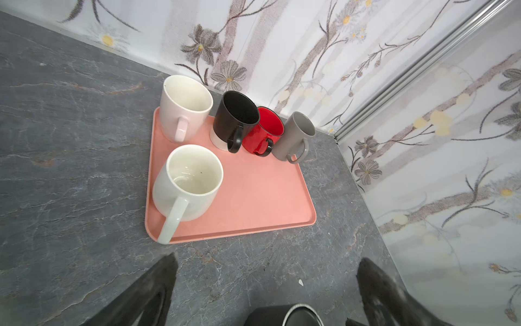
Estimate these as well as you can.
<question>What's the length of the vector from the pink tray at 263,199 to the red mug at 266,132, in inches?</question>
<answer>I get 5.6 in.</answer>
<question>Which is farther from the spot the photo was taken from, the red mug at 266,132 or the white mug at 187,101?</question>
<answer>I'd go with the red mug.</answer>
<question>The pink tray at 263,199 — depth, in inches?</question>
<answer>16.4 in, roughly.</answer>
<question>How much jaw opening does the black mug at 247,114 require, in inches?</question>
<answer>My estimate is 3.1 in.</answer>
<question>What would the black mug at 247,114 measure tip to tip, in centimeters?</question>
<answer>It comes to about 12.3 cm.</answer>
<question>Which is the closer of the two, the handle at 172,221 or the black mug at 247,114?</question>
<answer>The handle is nearer the lens.</answer>
